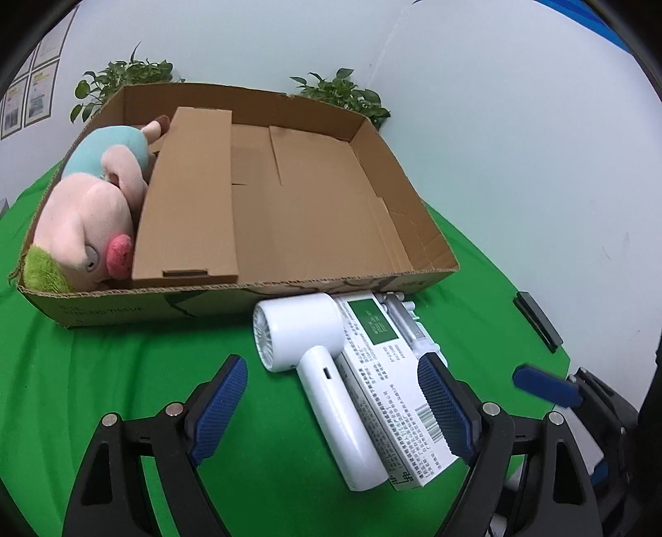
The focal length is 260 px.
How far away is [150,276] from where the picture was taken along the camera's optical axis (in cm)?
14.1

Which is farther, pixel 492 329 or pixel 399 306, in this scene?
pixel 492 329

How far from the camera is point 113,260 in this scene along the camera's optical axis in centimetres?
13.7

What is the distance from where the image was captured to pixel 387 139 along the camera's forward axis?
92.6 cm

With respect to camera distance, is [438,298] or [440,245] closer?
[440,245]

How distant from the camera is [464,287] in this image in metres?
0.423

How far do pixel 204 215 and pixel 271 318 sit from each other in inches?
3.95

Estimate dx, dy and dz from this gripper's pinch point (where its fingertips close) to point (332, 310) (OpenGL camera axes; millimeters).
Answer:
(2, 16, -65)

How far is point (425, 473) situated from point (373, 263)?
0.251 m

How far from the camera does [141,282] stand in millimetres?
139

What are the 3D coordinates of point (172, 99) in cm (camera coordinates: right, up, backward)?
(-25.2, 29.7, -26.1)

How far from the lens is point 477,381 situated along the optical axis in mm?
264

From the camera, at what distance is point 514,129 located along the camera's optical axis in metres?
0.473

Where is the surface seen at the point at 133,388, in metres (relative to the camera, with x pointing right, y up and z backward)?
(-0.148, -0.077, -0.137)

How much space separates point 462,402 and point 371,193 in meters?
0.384

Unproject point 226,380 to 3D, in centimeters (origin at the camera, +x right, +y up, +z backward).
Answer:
(-4.1, -3.7, -8.9)

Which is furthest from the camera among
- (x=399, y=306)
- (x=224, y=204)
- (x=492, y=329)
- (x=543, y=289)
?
(x=543, y=289)

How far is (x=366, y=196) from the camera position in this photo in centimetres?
39.3

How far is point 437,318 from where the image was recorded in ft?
1.068

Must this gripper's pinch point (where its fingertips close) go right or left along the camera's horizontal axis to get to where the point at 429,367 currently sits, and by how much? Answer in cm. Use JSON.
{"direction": "right", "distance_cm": 4.2}

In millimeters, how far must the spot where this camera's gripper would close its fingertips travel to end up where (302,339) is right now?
53

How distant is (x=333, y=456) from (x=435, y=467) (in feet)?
0.250

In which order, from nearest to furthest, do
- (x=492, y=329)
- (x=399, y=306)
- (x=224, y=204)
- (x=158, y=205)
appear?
(x=158, y=205) < (x=224, y=204) < (x=399, y=306) < (x=492, y=329)

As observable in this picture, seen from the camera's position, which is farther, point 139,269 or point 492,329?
point 492,329

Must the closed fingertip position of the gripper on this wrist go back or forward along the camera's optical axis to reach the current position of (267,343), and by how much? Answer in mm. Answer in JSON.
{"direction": "forward", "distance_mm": 50}

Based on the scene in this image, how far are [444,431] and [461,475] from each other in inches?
6.76

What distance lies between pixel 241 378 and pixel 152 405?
4.20 inches
